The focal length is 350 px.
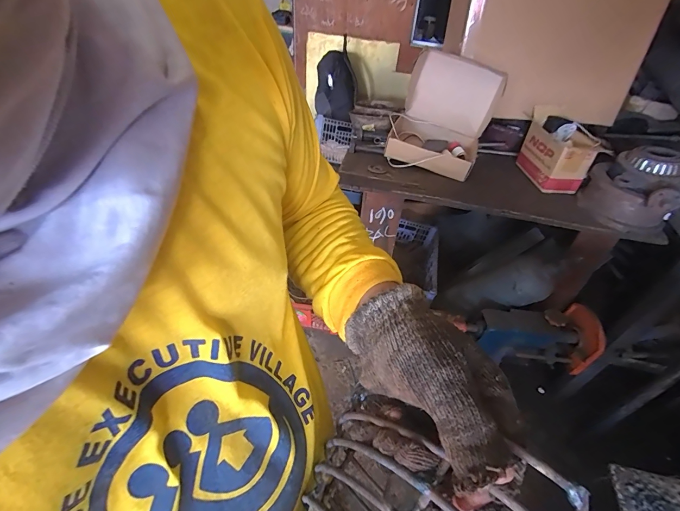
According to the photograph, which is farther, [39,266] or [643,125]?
[643,125]

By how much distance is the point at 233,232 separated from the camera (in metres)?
0.20

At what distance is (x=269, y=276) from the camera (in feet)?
0.76

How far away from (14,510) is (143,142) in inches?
6.10

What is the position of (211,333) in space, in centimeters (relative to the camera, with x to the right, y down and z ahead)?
(-7.4, 4.5, 20.2)

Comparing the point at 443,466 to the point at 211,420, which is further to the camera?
the point at 211,420

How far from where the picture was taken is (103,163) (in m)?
0.14

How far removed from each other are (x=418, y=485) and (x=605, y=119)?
1.43 m

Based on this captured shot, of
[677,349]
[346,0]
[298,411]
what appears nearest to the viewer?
[298,411]

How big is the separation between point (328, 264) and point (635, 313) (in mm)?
1461

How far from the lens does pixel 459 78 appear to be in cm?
113.1

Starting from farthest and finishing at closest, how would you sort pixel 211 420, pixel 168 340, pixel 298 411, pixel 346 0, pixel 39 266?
pixel 346 0, pixel 298 411, pixel 211 420, pixel 168 340, pixel 39 266

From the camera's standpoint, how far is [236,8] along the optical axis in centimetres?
20.4

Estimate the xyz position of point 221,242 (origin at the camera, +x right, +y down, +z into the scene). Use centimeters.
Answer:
(-6.6, -0.7, 19.5)

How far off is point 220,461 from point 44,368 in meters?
0.14

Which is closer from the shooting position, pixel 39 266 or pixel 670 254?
pixel 39 266

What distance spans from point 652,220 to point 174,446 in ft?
3.89

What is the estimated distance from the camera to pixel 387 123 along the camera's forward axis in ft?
4.54

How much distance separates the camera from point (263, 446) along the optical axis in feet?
0.79

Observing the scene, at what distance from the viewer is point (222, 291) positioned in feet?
0.67

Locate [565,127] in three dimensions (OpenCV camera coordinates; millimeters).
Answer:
(689, -392, 1069)

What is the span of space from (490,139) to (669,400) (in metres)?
1.07

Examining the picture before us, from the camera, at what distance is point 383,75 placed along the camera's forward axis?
180.8 centimetres
